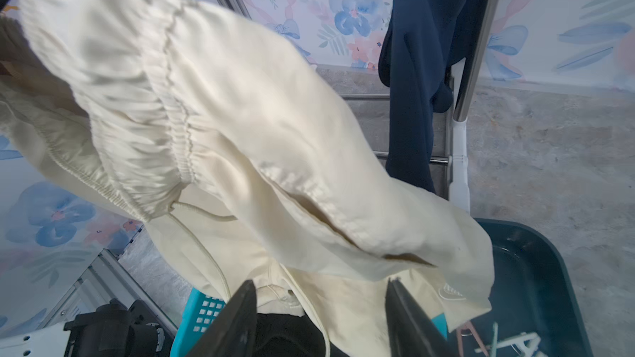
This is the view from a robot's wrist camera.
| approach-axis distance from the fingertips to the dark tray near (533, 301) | 0.155 m |
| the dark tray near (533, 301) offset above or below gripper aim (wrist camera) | down 0.230 m |
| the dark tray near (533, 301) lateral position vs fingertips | right 0.290 m |
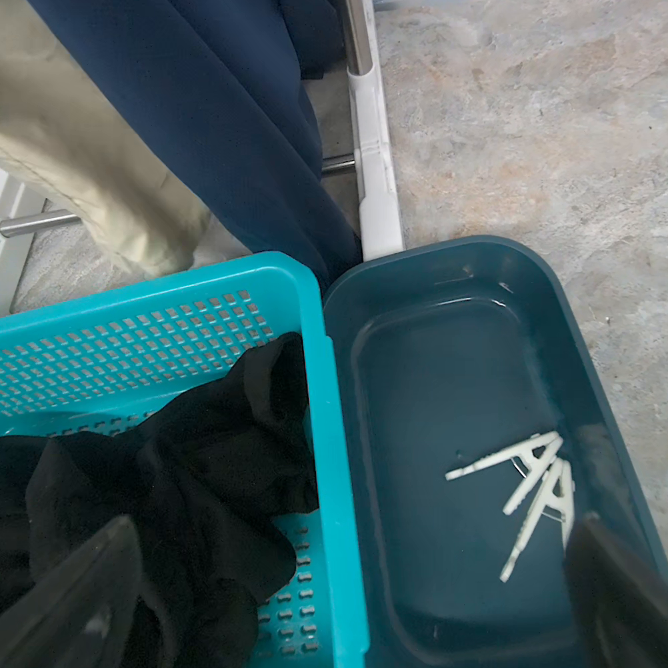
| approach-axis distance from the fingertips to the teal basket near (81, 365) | 0.218 m |
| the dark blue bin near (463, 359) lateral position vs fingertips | right 0.074 m |
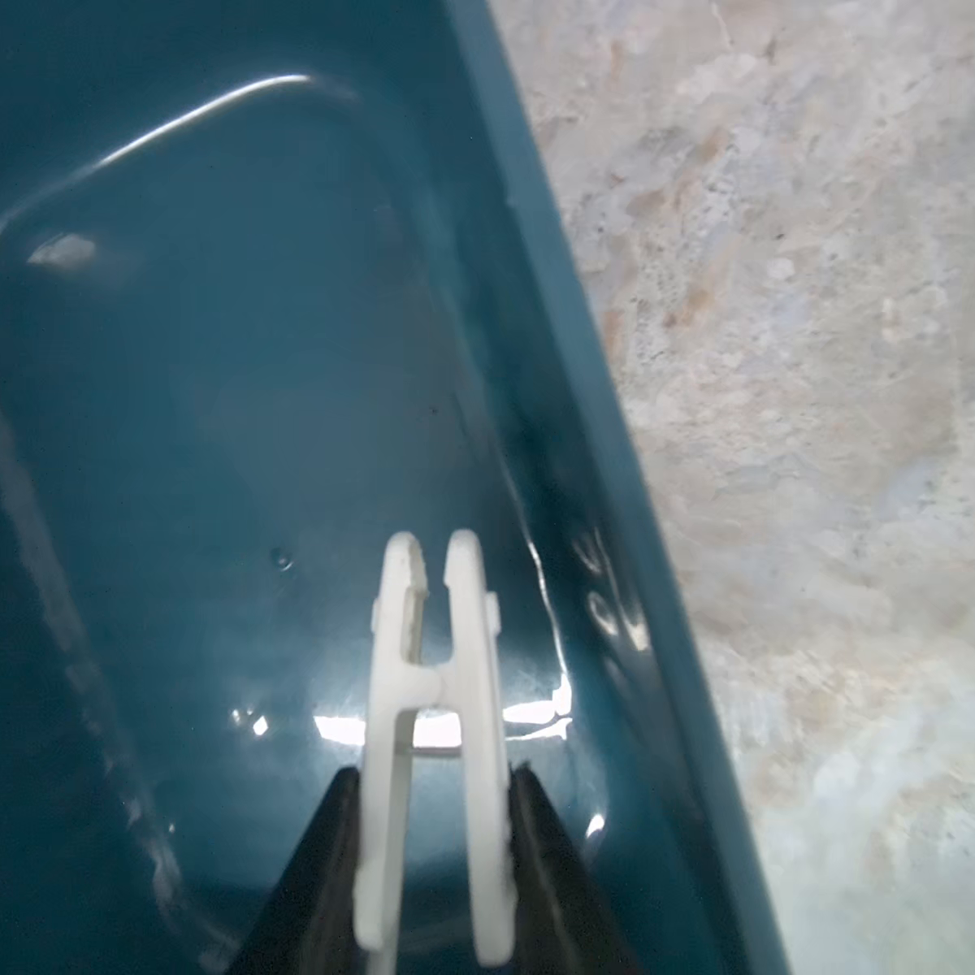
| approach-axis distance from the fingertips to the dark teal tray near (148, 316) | 0.081 m |
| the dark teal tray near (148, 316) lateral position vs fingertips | left 0.078 m |
